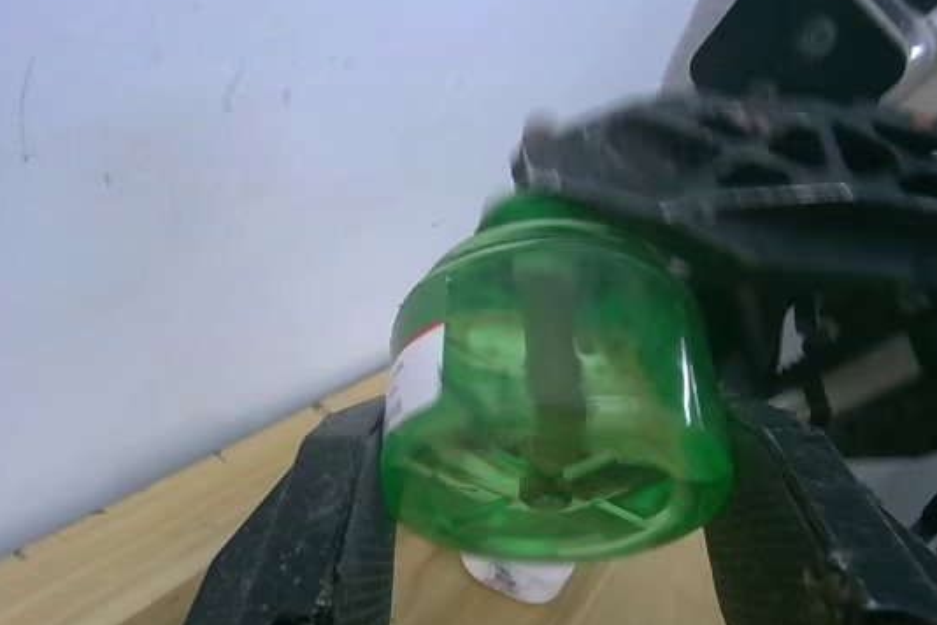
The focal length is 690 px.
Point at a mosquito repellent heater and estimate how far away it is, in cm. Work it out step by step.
Position in the image: (518, 578)
Edge pixels: (472, 576), (563, 585)
Span in pixels = sqrt((563 - 472)^2 + (585 - 576)^2) = 91 px
Physical span: about 4.5 cm
Depth = focal length * physical span / span in pixels = 690 * 4.5 / 91 = 34.1 cm
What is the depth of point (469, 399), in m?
0.07
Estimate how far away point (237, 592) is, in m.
0.06
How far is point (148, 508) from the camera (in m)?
0.29
